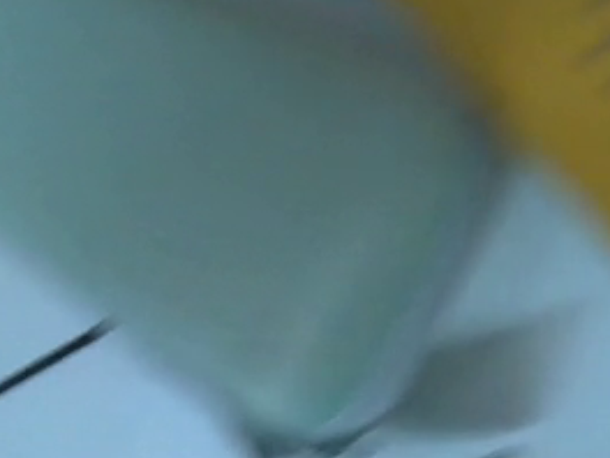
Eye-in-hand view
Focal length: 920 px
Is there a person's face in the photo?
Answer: No
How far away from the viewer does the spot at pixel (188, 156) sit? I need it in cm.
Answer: 18.6 centimeters
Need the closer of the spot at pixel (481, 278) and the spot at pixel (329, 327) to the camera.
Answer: the spot at pixel (329, 327)
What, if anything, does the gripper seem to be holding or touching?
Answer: Can't tell, the view is too blurry
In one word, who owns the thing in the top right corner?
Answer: Unknown
